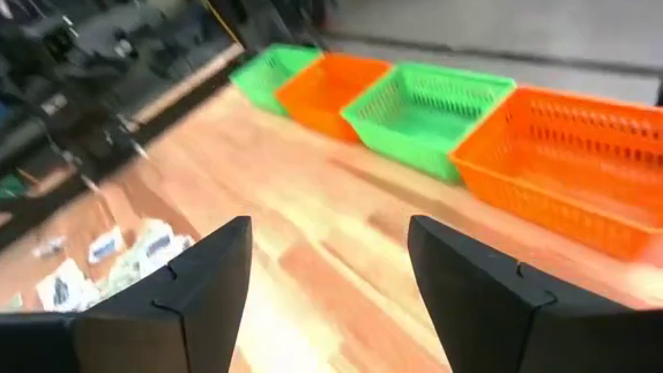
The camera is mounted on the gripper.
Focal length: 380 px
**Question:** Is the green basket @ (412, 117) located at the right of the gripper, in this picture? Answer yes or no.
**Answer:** Yes.

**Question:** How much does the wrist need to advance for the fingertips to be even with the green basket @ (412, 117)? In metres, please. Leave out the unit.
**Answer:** 0.366

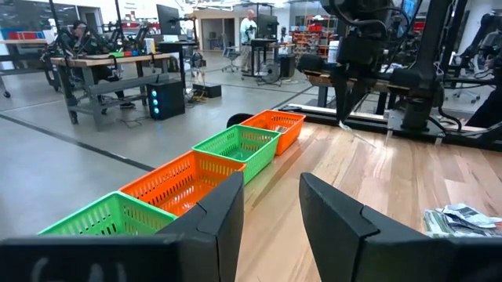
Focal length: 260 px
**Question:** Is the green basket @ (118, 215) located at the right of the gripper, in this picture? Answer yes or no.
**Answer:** No.

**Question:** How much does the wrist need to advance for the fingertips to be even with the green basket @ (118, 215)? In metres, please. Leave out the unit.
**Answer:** 0.174

